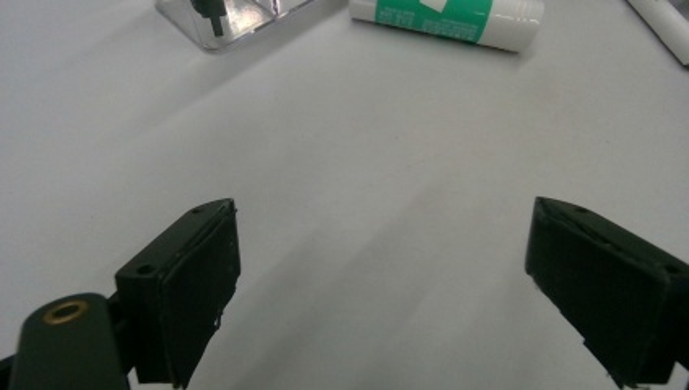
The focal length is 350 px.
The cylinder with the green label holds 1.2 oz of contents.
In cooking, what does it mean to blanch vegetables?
Blanching means briefly boiling vegetables and then cooling them quickly in ice water.
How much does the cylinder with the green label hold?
The cylinder with the green label holds 1.2 oz of contents.
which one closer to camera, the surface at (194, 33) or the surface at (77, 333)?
the surface at (77, 333)
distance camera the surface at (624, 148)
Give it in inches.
6.4 inches
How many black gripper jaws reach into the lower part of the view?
Two jaws
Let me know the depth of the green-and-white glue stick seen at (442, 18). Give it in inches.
7.0 inches
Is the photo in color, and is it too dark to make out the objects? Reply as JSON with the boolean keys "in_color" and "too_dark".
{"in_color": true, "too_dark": false}
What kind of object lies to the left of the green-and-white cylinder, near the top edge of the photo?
A clear plastic object with a dark piece in it lies to the left of the cylinder.
